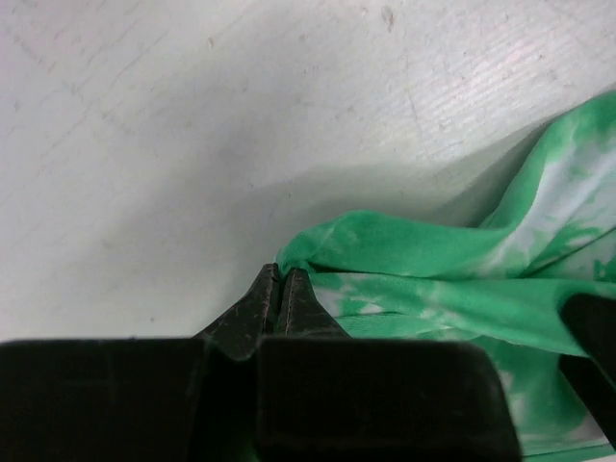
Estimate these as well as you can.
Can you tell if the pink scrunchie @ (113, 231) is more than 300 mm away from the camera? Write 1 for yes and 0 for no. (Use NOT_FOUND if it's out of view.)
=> NOT_FOUND
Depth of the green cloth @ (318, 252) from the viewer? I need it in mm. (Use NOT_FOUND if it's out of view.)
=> 164 mm.
